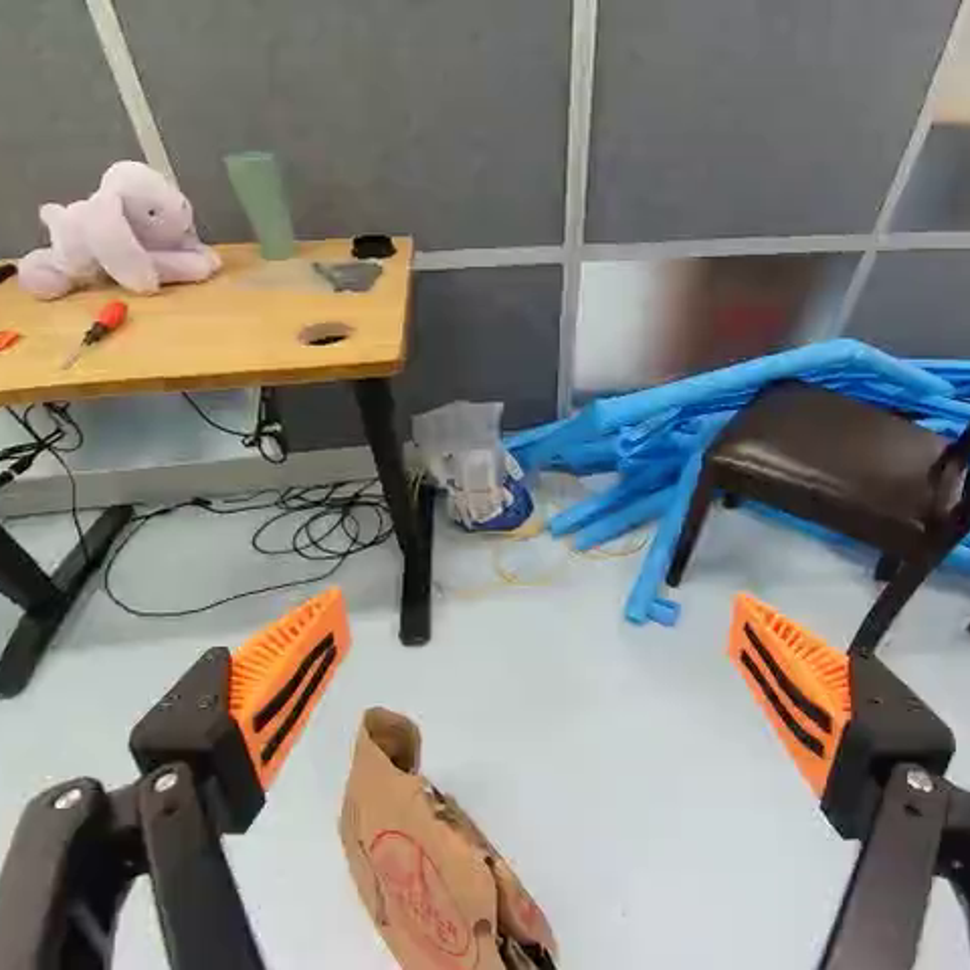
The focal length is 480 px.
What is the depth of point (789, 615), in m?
1.188
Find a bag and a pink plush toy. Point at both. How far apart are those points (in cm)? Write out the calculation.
Bag: pixel (415, 876), depth ≈ 62.8 cm
Pink plush toy: pixel (126, 231), depth ≈ 73.4 cm
Offset across the image ≈ 103.2 cm
Depth offset = 73.4 − 62.8 = 10.6 cm
Straight-line distance = √(offset across the image² + depth offset²) = √(103.2² + 10.6²) = 103.7 cm
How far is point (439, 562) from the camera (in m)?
1.298
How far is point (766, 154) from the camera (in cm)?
110.3
